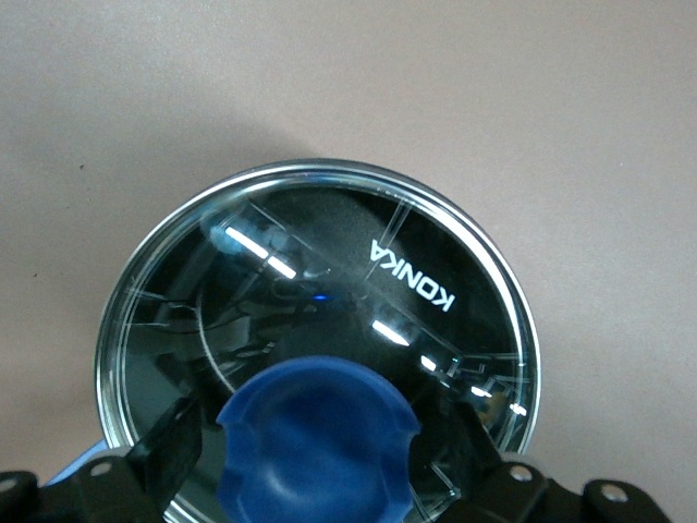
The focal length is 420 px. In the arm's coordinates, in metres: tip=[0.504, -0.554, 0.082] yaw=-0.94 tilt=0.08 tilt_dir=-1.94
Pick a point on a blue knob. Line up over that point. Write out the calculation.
Blue knob: pixel (316, 436)
Where the gripper would land: (325, 425)
Gap right in the picture ≈ -0.001 m
Gap up in the picture ≈ 0.016 m (measured in the arm's xy plane; from this camera angle, the point appears below the landing spot)
Picture right, in the arm's axes = (cos(yaw), sin(yaw)) = (cos(-0.94), sin(-0.94)) = (0.590, -0.808)
Picture up, in the arm's axes = (-sin(yaw), cos(yaw)) = (0.808, 0.590)
Move = gap right × picture right + gap up × picture up = -0.001 × (0.590, -0.808) + 0.016 × (0.808, 0.590) = (0.012, 0.010) m
Goal = tip + move = (0.504, -0.554) + (0.012, 0.010) = (0.516, -0.544) m
Length of the move = √(0.012² + 0.010²) = 0.016 m
Lined up to begin with (within 0.02 m)? 0.016 < 0.02, so yes
